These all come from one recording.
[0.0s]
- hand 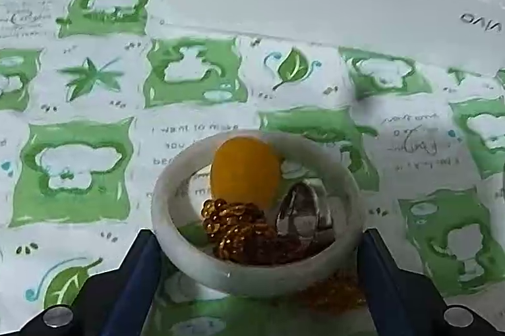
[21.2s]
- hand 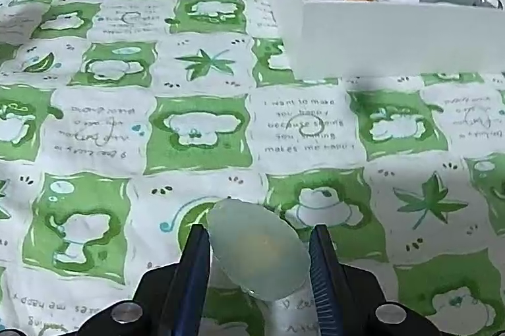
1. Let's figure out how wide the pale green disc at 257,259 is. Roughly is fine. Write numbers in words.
three centimetres
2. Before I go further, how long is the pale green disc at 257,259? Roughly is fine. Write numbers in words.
four centimetres
